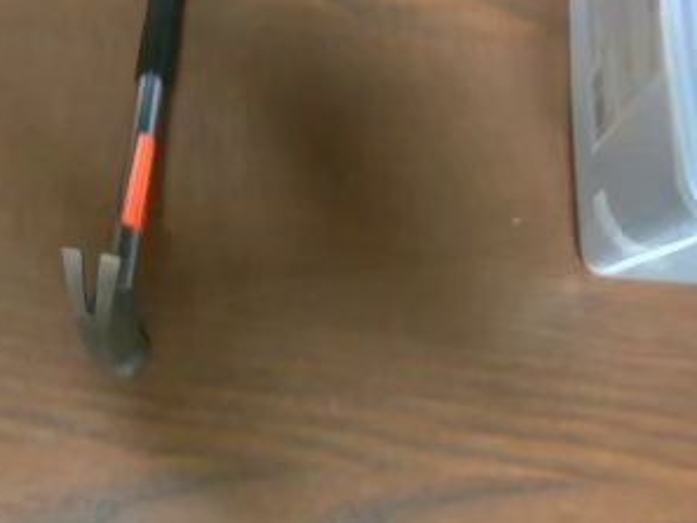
(1) How far into the scene is the spot at (540,99), counting from the camera? [centimeters]
Solution: 31.7 cm.
(2) please estimate depth for the spot at (52,120)
[centimeters]
Solution: 28.5 cm.
(3) Let me know how far beyond the spot at (153,411) the spot at (247,59) sits along the viewing direction. [centimeters]
Solution: 4.2 cm.
(4) What's the range from the camera to the spot at (491,331)? [centimeters]
Solution: 28.7 cm.
(5) Find the real distance, not the image one, between the spot at (153,411) and the spot at (52,120). [centimeters]
Solution: 11.5 cm.
